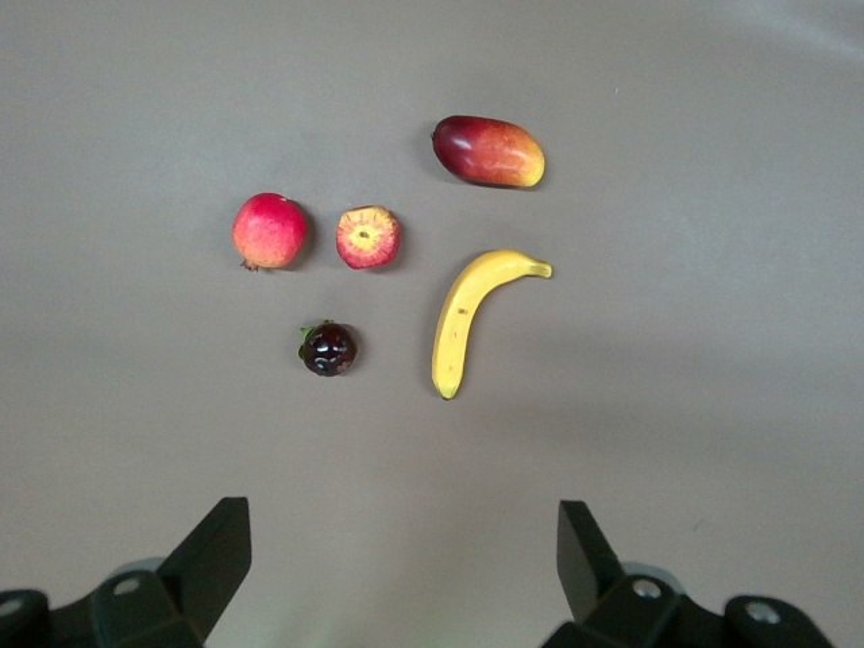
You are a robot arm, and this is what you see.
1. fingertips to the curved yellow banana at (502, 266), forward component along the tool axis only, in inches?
~16.4 inches
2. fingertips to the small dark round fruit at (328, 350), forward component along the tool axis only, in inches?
~16.3 inches
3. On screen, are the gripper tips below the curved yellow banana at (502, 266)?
yes
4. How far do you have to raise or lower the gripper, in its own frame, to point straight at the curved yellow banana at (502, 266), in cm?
9.5 centimetres up
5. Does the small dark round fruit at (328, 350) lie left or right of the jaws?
left
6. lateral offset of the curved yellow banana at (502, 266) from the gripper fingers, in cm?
8.2 centimetres to the right
